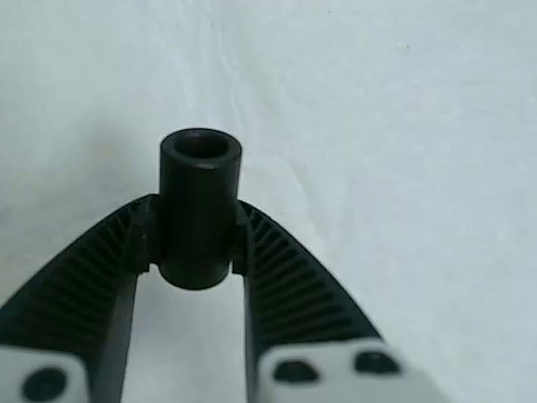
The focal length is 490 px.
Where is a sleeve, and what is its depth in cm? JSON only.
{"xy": [198, 193], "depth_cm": 11.3}
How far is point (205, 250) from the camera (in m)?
0.122
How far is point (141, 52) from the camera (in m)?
0.181
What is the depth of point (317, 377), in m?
0.074
